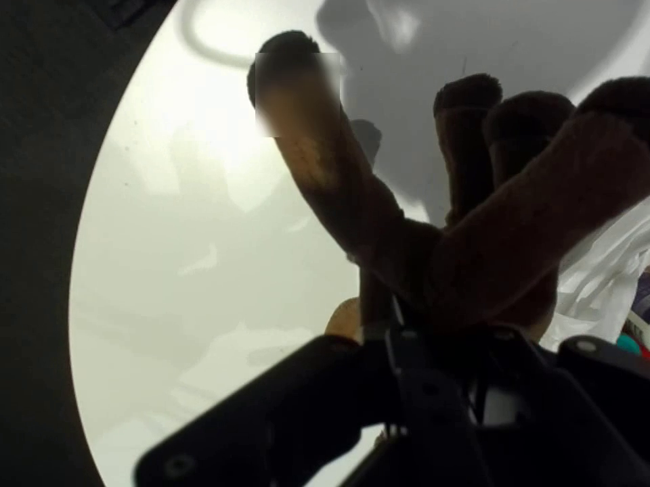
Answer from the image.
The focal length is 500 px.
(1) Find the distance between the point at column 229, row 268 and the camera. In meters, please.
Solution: 0.381m
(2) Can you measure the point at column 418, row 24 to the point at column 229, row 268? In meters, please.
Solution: 0.217m
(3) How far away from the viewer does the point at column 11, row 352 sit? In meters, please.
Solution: 1.297m
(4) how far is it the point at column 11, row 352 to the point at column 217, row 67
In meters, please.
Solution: 1.283m
